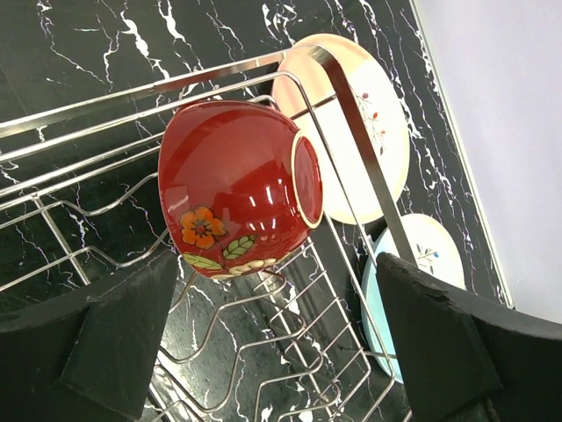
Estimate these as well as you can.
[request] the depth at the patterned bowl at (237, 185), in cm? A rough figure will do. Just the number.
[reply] 17
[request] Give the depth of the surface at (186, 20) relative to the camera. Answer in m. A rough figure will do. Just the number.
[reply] 0.29
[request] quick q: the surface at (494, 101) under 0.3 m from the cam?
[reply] No
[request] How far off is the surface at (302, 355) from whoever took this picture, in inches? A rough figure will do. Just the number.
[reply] 13
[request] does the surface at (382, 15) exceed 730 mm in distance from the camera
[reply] No
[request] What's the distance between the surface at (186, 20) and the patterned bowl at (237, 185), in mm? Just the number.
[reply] 201
